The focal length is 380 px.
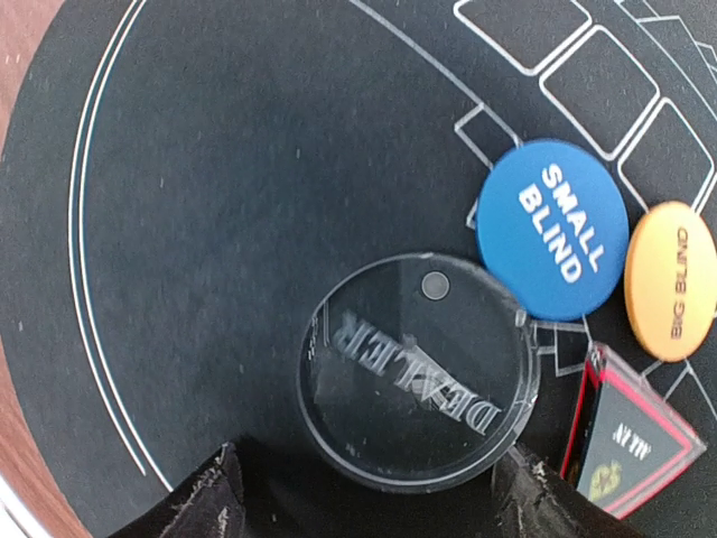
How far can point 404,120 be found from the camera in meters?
0.096

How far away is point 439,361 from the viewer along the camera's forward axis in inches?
3.64

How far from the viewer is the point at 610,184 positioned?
0.093 m

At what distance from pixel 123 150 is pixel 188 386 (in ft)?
0.238

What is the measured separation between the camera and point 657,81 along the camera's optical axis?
3.85 inches

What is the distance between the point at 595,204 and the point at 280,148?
8.8 cm

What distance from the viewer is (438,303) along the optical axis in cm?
9.3

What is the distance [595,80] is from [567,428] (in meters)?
0.109

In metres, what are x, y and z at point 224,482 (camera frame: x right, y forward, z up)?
(-0.035, 0.081, -0.055)

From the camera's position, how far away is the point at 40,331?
0.307 feet

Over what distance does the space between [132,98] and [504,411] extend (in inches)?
5.66

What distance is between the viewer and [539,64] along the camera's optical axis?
98mm

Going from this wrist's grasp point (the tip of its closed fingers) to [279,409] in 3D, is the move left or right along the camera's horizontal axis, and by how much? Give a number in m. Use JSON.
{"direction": "left", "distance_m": 0.024}

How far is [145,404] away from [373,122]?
0.336ft

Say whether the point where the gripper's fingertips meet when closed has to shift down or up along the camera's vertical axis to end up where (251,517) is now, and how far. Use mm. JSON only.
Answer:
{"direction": "down", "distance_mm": 19}

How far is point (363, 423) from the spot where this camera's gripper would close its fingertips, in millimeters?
14

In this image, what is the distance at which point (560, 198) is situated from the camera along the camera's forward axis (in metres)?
0.092

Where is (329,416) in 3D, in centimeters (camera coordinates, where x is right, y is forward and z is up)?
(-0.9, 9.3, -3.9)

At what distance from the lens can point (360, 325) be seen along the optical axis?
0.094 meters

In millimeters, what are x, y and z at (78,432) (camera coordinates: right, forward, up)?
(-94, 92, -54)

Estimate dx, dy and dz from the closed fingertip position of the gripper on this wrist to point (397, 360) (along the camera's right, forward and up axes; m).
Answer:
(0.007, 0.001, 0.031)
